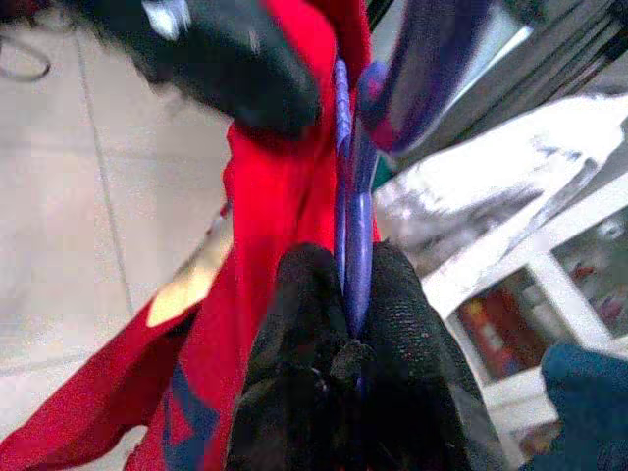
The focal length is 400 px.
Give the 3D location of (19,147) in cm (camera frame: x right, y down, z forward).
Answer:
(-66.4, -18.0, 89.1)

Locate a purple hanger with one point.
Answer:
(352, 210)

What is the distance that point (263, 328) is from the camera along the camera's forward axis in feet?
0.219

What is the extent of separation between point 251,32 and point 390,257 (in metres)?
0.072

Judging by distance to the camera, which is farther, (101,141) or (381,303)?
(101,141)

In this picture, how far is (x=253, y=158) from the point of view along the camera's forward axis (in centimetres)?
13.2

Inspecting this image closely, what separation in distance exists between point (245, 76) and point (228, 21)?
0.053 feet

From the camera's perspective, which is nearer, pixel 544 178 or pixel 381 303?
pixel 381 303

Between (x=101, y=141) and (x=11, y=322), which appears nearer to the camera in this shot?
(x=11, y=322)

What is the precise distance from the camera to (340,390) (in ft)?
0.189

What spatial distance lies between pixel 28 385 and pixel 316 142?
788 mm

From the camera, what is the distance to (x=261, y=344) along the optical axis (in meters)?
0.063

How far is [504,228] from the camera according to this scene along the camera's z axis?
0.406 meters

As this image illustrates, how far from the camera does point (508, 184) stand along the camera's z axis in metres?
0.404

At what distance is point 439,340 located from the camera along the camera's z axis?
0.061 meters

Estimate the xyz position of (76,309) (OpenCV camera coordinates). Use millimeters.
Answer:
(-469, 161, 777)

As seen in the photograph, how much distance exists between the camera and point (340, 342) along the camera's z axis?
2.49 inches

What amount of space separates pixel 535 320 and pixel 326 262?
1.146m
